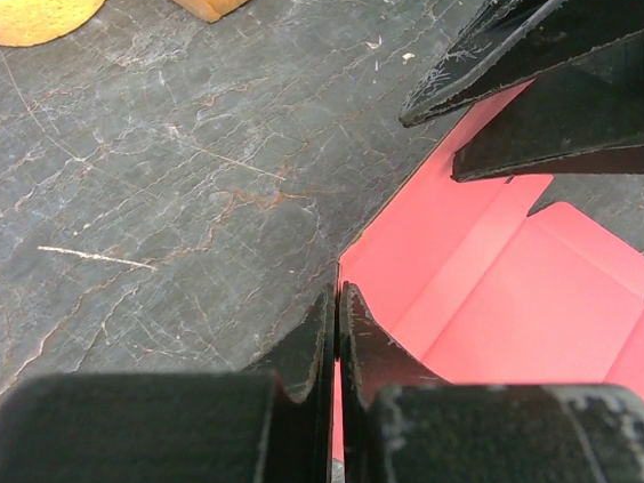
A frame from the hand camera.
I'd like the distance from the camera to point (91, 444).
In this image, the depth of point (91, 444) is roughly 0.032 metres.

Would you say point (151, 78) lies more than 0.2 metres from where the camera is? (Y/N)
Y

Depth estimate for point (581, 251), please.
The distance between the lens and point (581, 251) is 0.247 metres.

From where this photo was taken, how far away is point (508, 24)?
From the lens, point (508, 24) is about 0.128 metres away.

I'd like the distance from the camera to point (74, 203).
The depth of point (74, 203) is 0.268 metres.

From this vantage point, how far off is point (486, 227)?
The estimated depth of point (486, 227) from the camera is 0.249 metres.

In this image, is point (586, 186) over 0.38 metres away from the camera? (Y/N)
N

